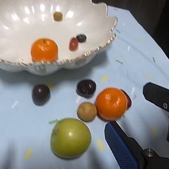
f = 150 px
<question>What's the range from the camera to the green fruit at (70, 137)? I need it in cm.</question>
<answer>~14.8 cm</answer>
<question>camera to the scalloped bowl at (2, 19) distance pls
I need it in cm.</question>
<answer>~27.7 cm</answer>
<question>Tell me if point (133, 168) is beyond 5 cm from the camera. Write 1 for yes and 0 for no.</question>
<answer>1</answer>
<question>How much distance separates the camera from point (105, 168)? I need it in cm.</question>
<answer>~16.9 cm</answer>
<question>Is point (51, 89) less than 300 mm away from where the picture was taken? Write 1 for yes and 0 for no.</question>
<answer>1</answer>
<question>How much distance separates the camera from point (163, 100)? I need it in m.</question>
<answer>~0.122 m</answer>
